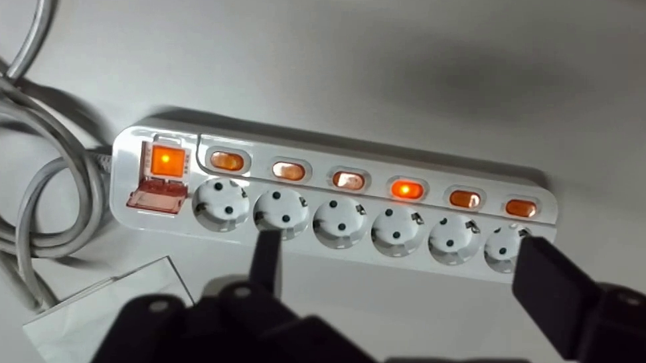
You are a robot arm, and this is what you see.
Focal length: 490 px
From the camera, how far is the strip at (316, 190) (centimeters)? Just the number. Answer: 33.6
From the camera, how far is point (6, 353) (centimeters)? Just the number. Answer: 39.3
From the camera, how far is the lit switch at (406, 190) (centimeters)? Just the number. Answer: 34.2
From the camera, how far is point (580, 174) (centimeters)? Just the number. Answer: 38.5
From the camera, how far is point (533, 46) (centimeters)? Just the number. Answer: 35.8
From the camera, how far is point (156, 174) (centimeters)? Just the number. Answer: 33.1
